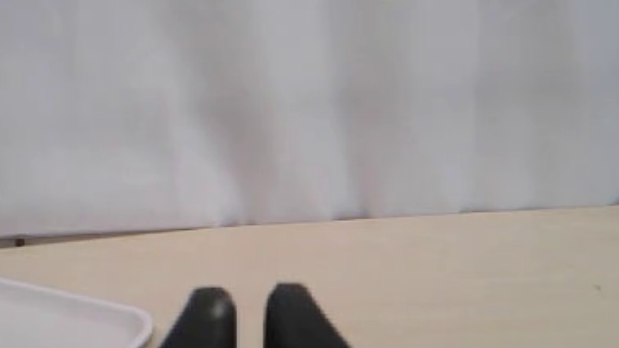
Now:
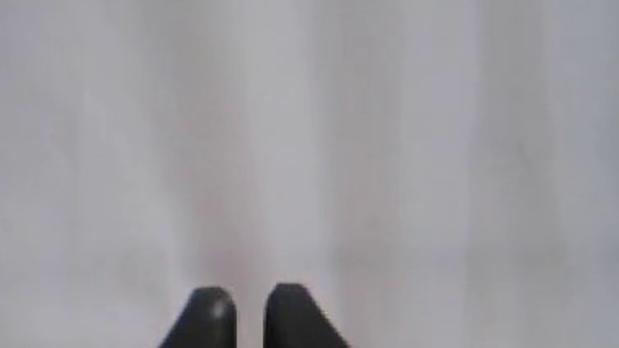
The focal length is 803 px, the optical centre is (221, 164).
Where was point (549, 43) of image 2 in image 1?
out of view
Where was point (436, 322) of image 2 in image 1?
[445, 158]
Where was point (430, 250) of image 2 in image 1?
[438, 85]
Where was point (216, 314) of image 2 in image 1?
on the gripper
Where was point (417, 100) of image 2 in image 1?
out of view
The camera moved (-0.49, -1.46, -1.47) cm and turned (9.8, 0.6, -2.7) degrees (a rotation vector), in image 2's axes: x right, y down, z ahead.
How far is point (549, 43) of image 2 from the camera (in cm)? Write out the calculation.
Match in image 1: out of view, so can't triangulate
Estimated depth ≈ 60.8 cm
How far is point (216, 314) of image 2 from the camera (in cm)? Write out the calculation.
Match in image 1: it moves with the camera, so can't triangulate
Estimated depth ≈ 10.4 cm
